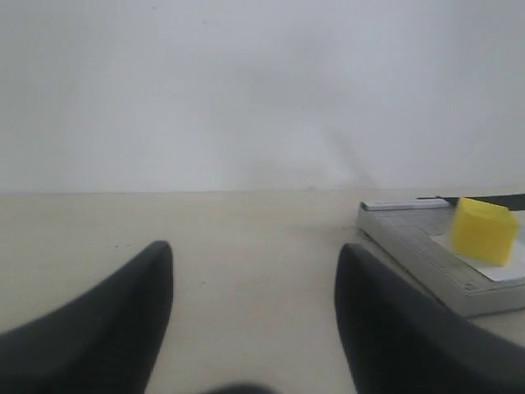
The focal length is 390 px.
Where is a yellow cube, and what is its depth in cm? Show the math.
Position in the image: (484, 226)
Edge pixels: (476, 258), (491, 204)
Apparent size = sqrt((491 - 476)^2 + (258 - 204)^2) = 56 px
Real size ≈ 7.8 cm
Distance from the camera = focal length * real size / apparent size = 390 * 7.8 / 56 = 54.3 cm
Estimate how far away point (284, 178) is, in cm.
74.4
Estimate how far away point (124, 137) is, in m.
0.63
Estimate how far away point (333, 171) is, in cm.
77.0
